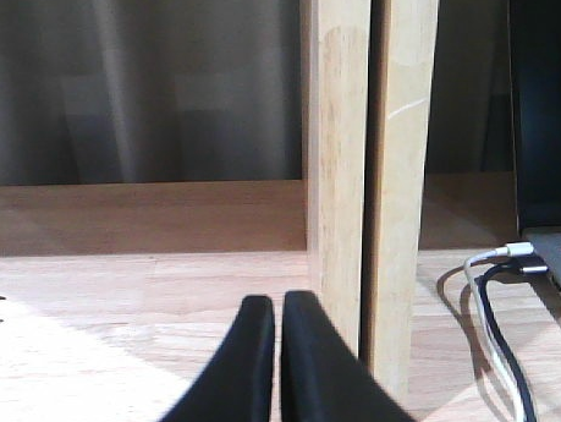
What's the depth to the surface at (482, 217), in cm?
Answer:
49.4 cm.
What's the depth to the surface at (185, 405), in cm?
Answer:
8.0 cm.
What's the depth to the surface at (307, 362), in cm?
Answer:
9.0 cm.
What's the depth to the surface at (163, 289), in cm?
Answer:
41.3 cm.
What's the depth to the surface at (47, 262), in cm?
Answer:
44.8 cm.
